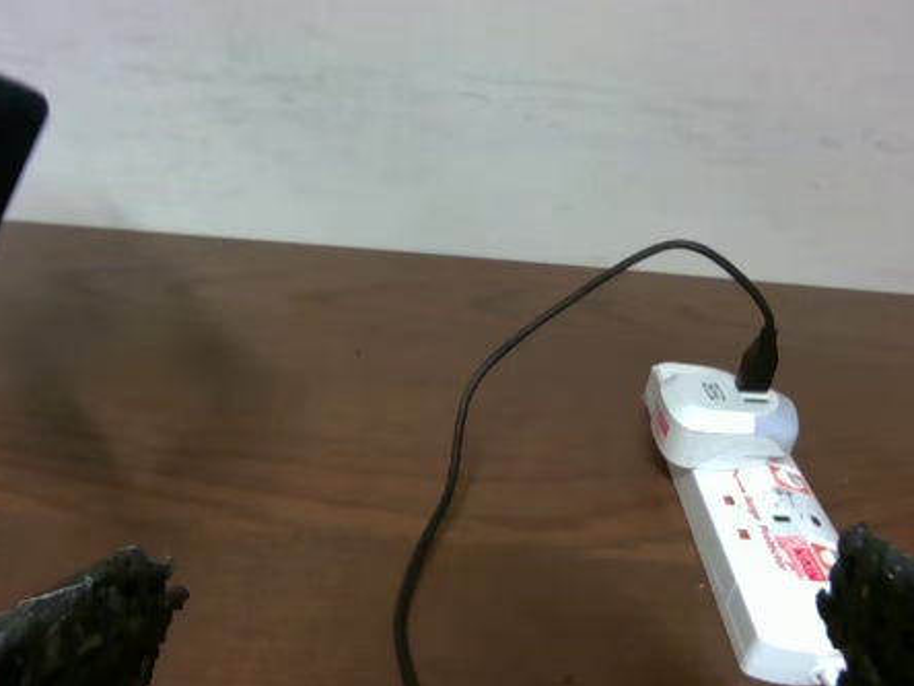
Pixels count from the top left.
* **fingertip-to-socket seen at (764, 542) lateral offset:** 12 centimeters to the right
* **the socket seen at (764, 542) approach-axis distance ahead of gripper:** 16 centimeters
